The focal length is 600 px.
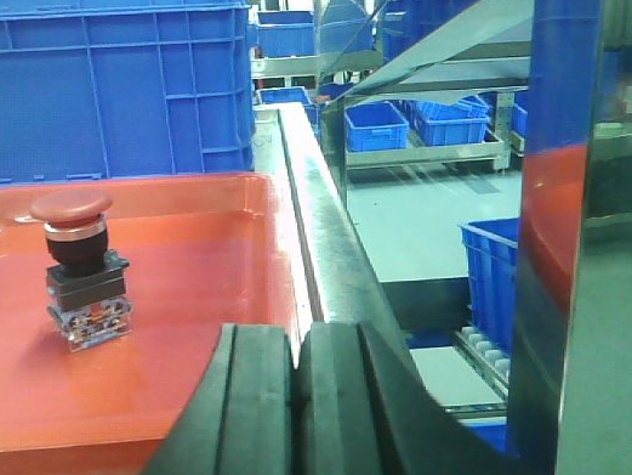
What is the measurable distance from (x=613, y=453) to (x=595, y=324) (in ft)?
0.155

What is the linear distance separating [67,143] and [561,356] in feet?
1.670

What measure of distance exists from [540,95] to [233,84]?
41.2 centimetres

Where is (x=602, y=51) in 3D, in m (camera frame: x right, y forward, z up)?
(0.074, 0.157, 0.048)

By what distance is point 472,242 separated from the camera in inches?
35.49

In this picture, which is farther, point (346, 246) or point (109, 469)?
point (346, 246)

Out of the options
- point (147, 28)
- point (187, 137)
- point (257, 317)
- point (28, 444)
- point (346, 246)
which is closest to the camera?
point (28, 444)

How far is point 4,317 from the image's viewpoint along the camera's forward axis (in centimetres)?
33.9

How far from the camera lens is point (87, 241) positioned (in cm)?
29.8

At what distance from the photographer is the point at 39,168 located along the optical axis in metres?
0.573

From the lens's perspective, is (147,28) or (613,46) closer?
(613,46)

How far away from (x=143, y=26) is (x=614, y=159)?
46.6 cm

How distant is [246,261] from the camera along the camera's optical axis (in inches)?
15.99

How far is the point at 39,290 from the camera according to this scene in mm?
371

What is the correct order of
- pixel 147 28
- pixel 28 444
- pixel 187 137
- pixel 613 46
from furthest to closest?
pixel 187 137, pixel 147 28, pixel 28 444, pixel 613 46

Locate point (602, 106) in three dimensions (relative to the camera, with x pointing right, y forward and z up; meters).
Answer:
(0.077, 0.162, 0.035)

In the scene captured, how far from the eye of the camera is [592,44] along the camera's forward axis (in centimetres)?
15.8

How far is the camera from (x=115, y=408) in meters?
0.269

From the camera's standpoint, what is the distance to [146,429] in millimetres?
211

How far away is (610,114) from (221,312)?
23.6cm

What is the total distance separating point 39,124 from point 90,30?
103 mm

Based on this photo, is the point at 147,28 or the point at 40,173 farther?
the point at 40,173

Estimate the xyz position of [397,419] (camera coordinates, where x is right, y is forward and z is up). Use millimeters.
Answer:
(11, 82, -24)
